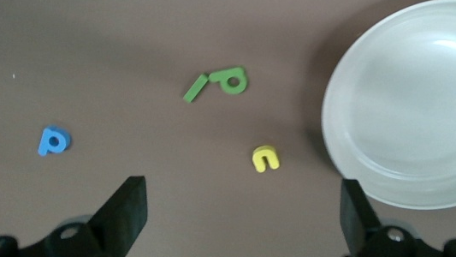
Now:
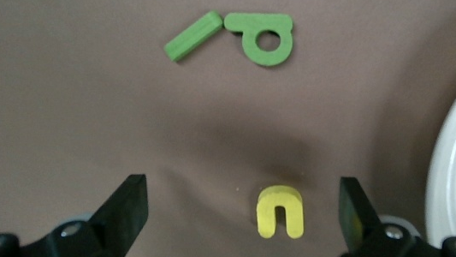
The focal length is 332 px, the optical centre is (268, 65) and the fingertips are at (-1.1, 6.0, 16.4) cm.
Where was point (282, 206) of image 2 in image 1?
[265, 155]
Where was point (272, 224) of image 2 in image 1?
[262, 165]
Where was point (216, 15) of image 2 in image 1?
[204, 76]
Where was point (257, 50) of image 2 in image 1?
[229, 87]
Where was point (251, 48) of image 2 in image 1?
[226, 87]
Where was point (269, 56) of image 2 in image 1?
[236, 89]
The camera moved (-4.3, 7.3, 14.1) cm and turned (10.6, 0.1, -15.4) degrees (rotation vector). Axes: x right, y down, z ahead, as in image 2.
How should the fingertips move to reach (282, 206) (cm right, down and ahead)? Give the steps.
Match in image 1: (265, 155)
Lens distortion: small
Corrected for the turn = (265, 155) rotated by (-10.6, -0.1, 15.4) degrees = (230, 220)
Parallax in x = 230 - 282 = -52 px
Pixels from centre = 230 - 268 = -38 px
Depth = (focal length * move right - pixels from centre * move ahead) / parallax = (332 * (-4.3) - (-38) * 14.1) / (-52) = (-1427.6 - (-535.8)) / (-52) = -891.8 / (-52) = 17.1 cm
Right of the camera = (x - centre x) * depth / focal length = (282 - 268) * 17.1 / 332 = 0.7 cm
Down from the camera = (y - centre y) * depth / focal length = (206 - 65) * 17.1 / 332 = 7.3 cm
From the fingertips = (right, down, depth) - fingertips = (0.7, 7.3, 17.1) - (-1.1, 6.0, 16.4) = (1.8, 1.3, 0.7) cm
Between the fingers? maybe
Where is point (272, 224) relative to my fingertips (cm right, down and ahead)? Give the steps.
Match in image 1: (262, 165)
Lens distortion: small
Corrected for the turn = (262, 165) rotated by (-10.6, -0.1, 15.4) degrees = (224, 230)
Parallax in x = 224 - 272 = -48 px
Pixels from centre = 224 - 268 = -44 px
Depth = (focal length * move right - pixels from centre * move ahead) / parallax = (332 * (-4.3) - (-44) * 14.1) / (-48) = (-1427.6 - (-620.4)) / (-48) = -807.2 / (-48) = 16.8 cm
Right of the camera = (x - centre x) * depth / focal length = (272 - 268) * 16.8 / 332 = 0.2 cm
Down from the camera = (y - centre y) * depth / focal length = (224 - 65) * 16.8 / 332 = 8.0 cm
From the fingertips = (right, down, depth) - fingertips = (0.2, 8.0, 16.8) - (-1.1, 6.0, 16.4) = (1.3, 2.0, 0.4) cm
Between the fingers? no
